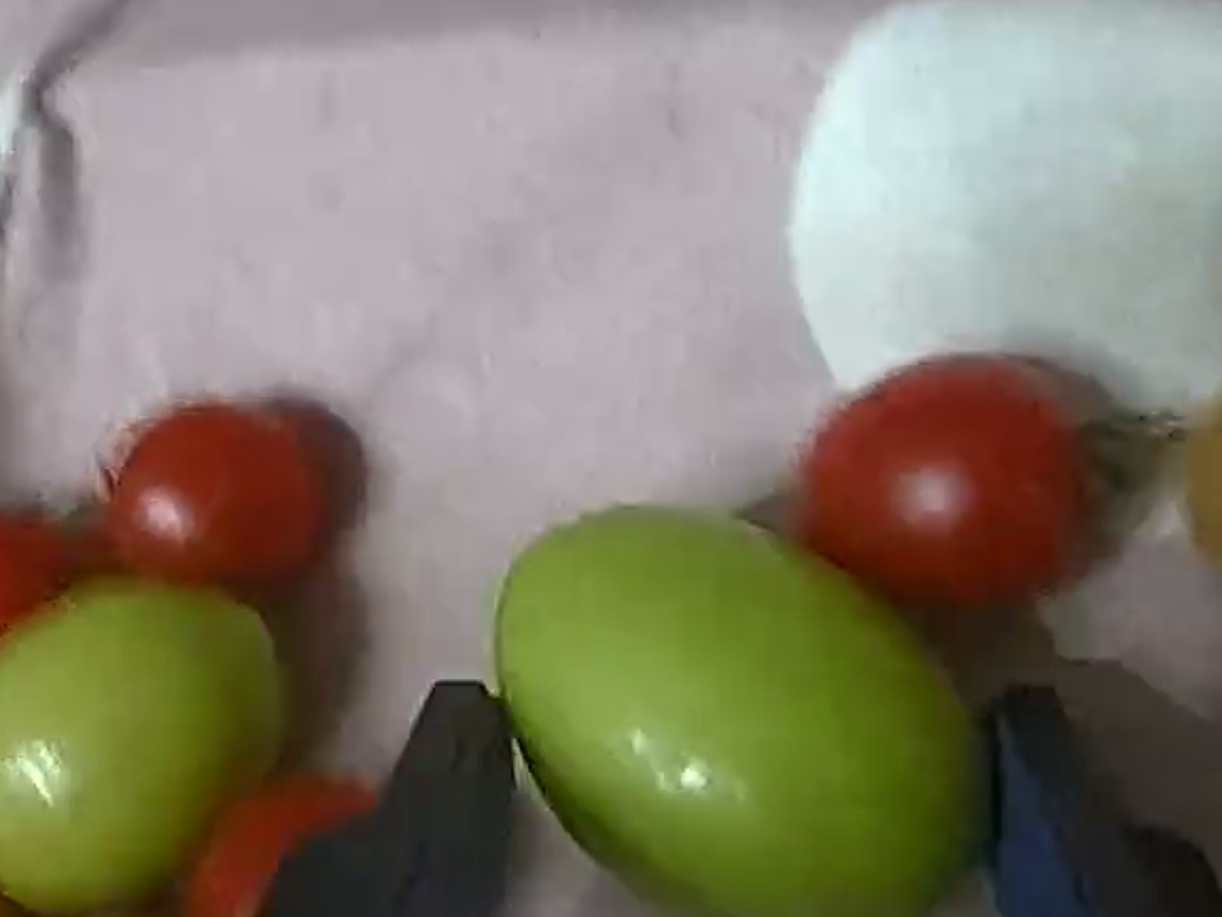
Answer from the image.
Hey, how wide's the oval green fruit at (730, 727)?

3.2 cm

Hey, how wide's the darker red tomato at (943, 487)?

2.8 cm

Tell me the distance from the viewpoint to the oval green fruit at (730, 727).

10.2 cm

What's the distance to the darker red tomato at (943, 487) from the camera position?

11.8 cm

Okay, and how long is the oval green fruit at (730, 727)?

4.8 cm

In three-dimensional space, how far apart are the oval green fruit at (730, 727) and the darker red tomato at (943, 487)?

3.1 cm

